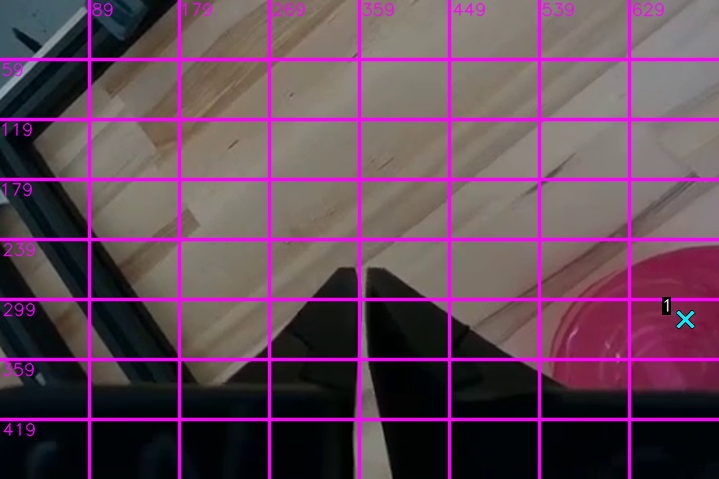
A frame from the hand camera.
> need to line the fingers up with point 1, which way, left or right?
To grasp point 1, the jaws have to slide right.
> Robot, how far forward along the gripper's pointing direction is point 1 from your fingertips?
The forward offset of point 1 from the gripper's fingertips along the gripper's pointing direction is 9.3 cm.
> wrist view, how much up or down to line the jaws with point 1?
Seen from the wrist camera, point 1 sits off the gripper axis vertically, at 6.5 cm down.
